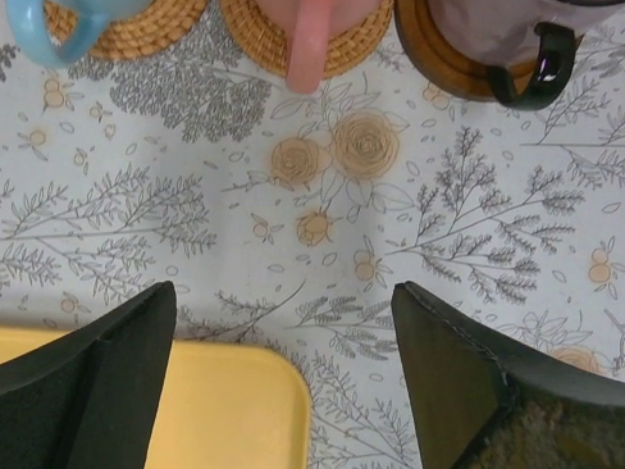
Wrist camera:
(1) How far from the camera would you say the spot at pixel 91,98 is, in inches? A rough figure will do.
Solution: 11
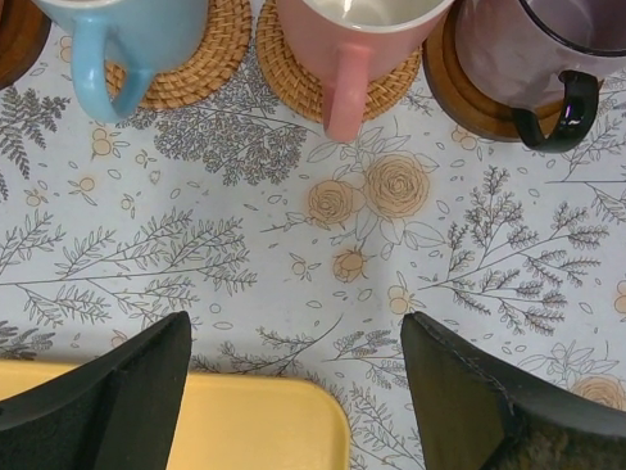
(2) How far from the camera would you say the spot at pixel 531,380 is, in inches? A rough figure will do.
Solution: 4
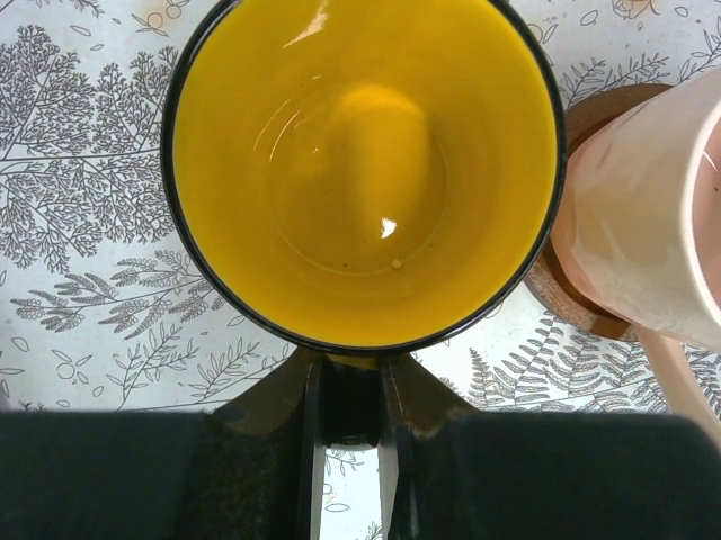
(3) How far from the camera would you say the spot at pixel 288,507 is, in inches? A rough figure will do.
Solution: 3
